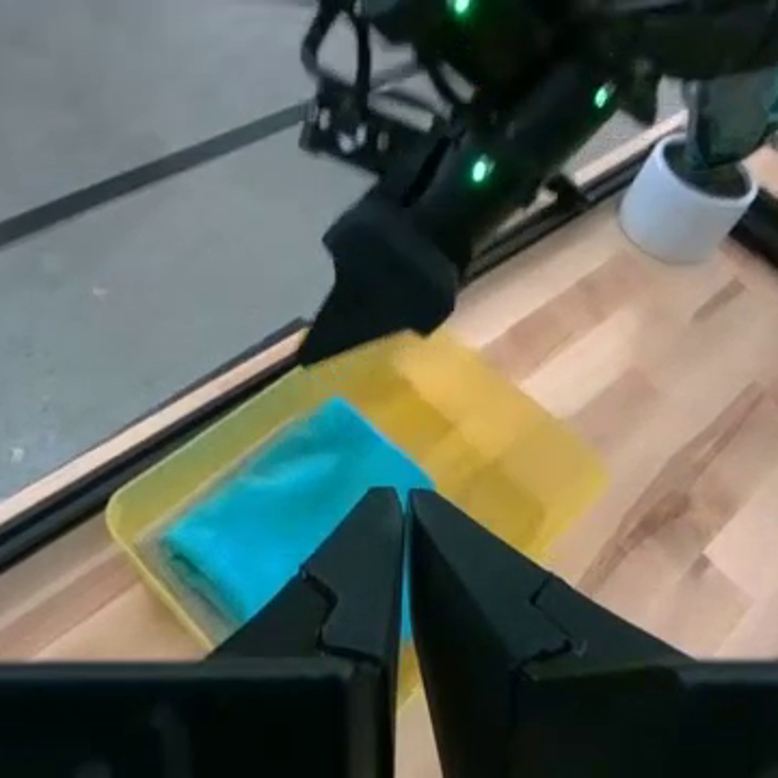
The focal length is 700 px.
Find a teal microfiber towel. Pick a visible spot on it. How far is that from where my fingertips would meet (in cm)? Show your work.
Where the fingertips would meet: pixel (403, 517), depth ≈ 11.0 cm
Teal microfiber towel: pixel (238, 543), depth ≈ 40.4 cm
Forward = object depth − fingertip depth = 40.4 − 11.0 = 29.4 cm
Right of the fingertips ≈ -6.8 cm
Down from the fingertips ≈ 6.6 cm
Total distance = √(forward² + right² + down²) = √(29.4² + (-6.8)² + 6.6²) = 30.9 cm
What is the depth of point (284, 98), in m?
2.108
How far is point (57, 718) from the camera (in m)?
0.035
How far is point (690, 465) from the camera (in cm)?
53.0
